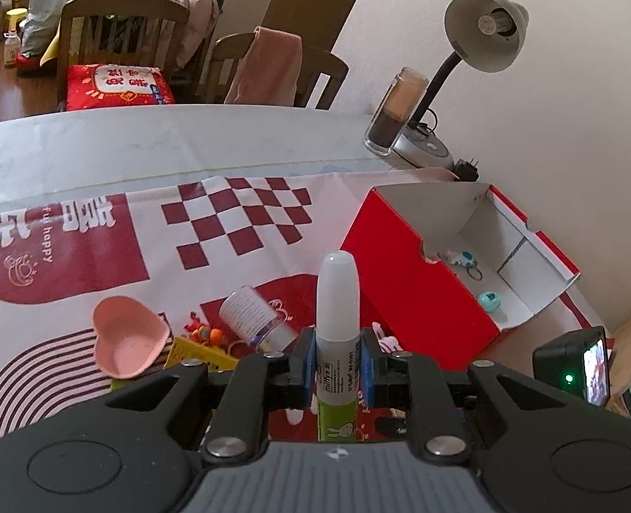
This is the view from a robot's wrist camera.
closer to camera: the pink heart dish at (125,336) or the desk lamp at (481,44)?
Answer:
In the comparison between the pink heart dish at (125,336) and the desk lamp at (481,44), the closer to the camera is the pink heart dish.
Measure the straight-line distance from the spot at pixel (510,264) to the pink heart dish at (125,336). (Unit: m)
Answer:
The estimated distance from the pink heart dish at (125,336) to the spot at pixel (510,264) is 0.542 m.
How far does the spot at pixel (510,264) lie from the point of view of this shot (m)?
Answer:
From the viewpoint of this photo, the spot at pixel (510,264) is 0.543 m away.
